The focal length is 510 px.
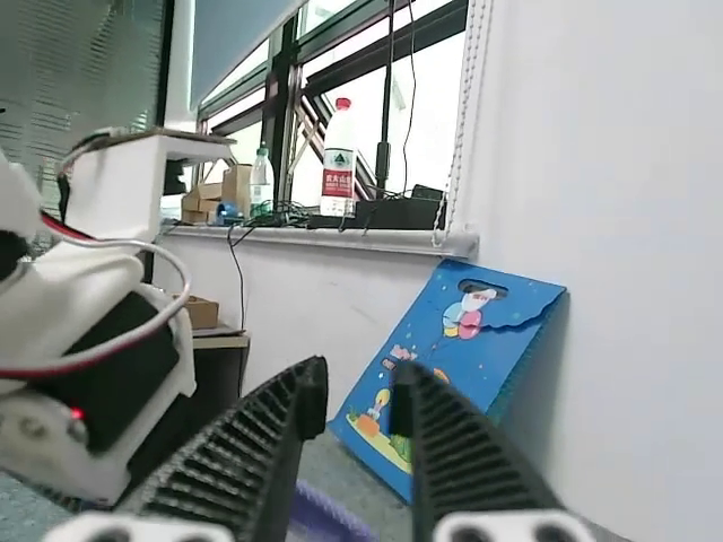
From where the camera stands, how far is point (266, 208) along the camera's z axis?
1.38m

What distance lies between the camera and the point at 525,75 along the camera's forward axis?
596mm

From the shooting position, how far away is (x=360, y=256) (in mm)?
852

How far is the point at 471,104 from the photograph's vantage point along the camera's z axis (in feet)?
2.17

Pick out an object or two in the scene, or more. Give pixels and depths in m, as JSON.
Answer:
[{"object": "blue box", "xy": [464, 363], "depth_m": 0.546}]

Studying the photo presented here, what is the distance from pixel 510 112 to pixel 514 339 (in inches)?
10.85

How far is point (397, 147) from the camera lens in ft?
3.47

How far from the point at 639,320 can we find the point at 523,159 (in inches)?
8.80

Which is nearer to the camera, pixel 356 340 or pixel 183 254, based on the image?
pixel 356 340

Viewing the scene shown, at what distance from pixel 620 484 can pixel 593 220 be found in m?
0.25

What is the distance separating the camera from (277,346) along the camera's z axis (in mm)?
1100

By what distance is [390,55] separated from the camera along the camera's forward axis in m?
1.07

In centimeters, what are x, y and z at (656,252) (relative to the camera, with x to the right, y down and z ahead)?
(25.5, -1.7, 46.0)

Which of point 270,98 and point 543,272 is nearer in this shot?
point 543,272

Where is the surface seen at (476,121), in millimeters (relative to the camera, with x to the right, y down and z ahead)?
(133, -193, 656)

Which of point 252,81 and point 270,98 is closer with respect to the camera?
point 270,98

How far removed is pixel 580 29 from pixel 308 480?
55.3 cm

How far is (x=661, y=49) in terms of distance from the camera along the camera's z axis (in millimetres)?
470
